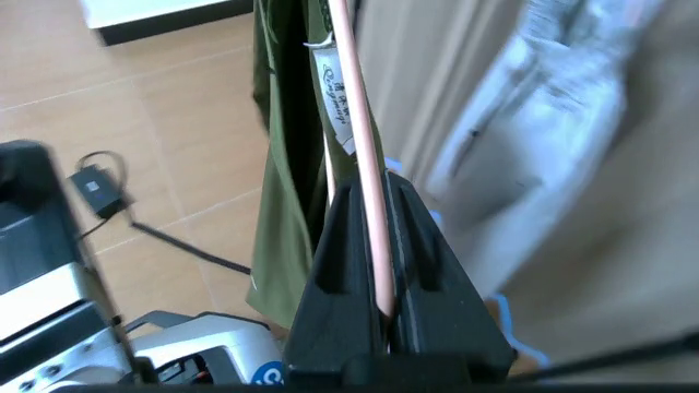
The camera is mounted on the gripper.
- depth to the spot at (x=535, y=235): 32 centimeters
- far object the spot at (x=425, y=100) vs the spot at (x=27, y=96): the spot at (x=27, y=96)
- closest to lens, the spot at (x=140, y=197) or the spot at (x=46, y=334): the spot at (x=46, y=334)
- the spot at (x=167, y=116) z-depth: 145 centimeters
